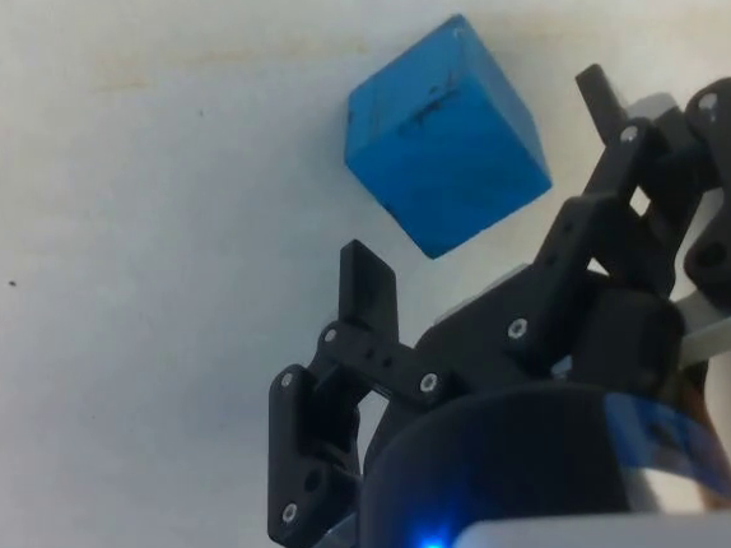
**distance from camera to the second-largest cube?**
Not in the image.

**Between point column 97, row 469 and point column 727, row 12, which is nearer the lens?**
Point column 727, row 12.

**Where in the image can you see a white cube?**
No white cube in this image.

